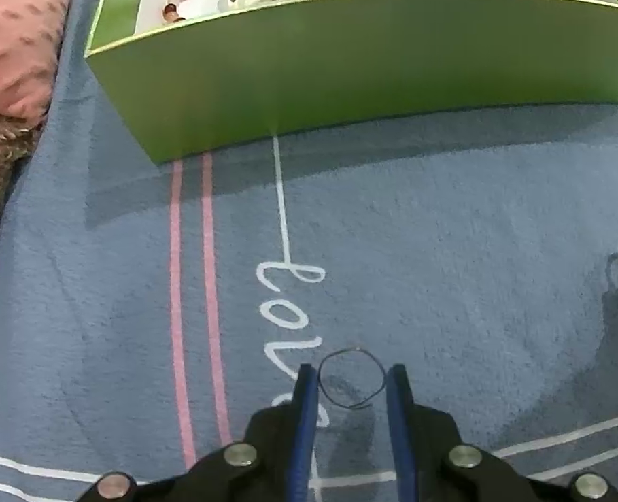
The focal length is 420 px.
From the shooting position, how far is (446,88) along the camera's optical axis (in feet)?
0.555

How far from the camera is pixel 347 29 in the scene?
13.1 centimetres

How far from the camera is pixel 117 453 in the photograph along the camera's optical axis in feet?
0.459

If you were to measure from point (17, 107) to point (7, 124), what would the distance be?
0.011 metres

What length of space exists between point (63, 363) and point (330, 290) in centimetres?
12.0

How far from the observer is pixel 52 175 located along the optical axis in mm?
186

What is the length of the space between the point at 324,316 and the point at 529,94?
0.483 ft

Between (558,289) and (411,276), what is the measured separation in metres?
0.065

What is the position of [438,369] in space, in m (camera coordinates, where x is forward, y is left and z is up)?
(0.146, -0.048, -0.044)

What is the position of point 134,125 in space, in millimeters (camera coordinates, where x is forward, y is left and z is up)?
(155, 72, 51)

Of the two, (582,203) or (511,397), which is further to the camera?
(582,203)

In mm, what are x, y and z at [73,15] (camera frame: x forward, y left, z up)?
(223, 167, 164)

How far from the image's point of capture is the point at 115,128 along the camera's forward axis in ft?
0.636

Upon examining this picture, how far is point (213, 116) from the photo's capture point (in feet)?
0.533

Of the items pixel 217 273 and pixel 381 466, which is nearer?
pixel 381 466

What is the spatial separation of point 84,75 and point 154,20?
5.3 cm

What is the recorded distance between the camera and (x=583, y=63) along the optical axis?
15.5 cm

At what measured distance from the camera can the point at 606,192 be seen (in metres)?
0.168

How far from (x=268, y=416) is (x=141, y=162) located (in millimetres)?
140

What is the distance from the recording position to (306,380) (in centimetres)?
11.3
